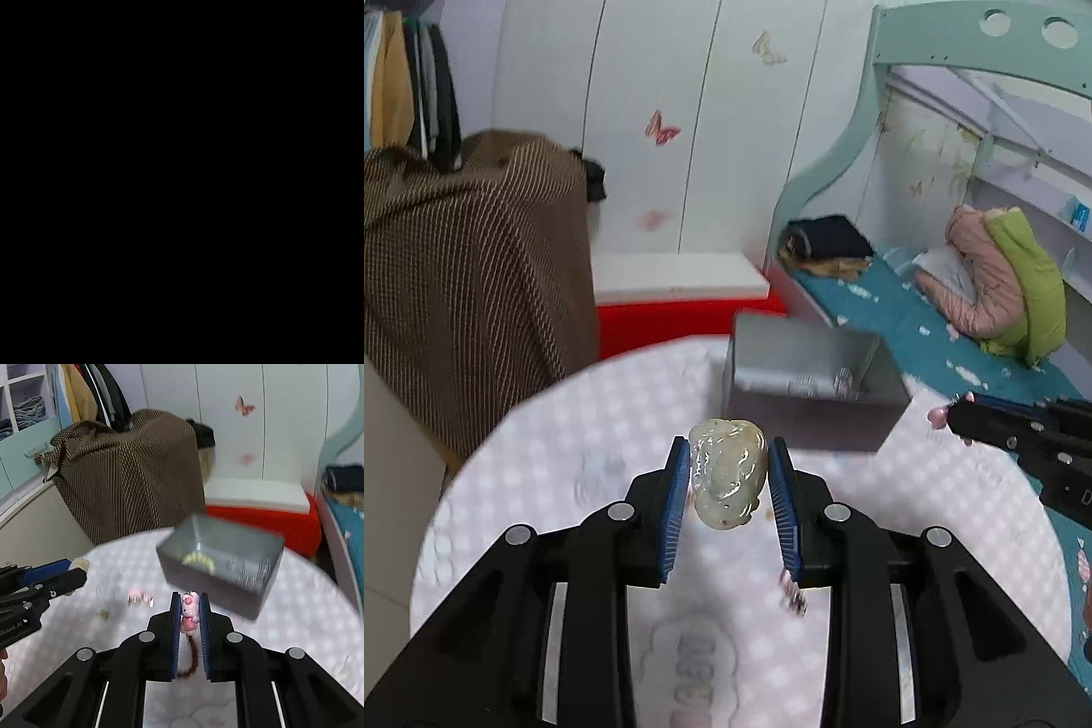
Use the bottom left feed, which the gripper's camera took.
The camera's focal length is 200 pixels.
From the pink cat charm at (189, 612) to the small gold earring at (104, 614) it is 20 cm.
The depth of pixel (163, 481) is 73 cm.
Measured from the camera, the small gold earring at (104, 614) is 27 cm away.
The z-distance from the camera to the pink cat charm at (189, 612) is 13 cm.
